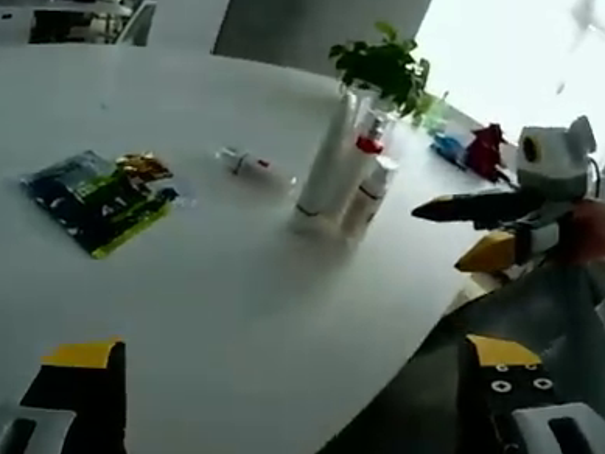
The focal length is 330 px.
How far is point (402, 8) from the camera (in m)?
2.345
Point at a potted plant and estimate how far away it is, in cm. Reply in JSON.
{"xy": [384, 66], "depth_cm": 105.2}
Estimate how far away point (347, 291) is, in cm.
34.5
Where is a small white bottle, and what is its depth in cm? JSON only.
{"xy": [370, 193], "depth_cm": 37.4}
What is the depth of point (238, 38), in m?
3.501
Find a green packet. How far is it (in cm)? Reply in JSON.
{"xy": [104, 201], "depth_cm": 32.0}
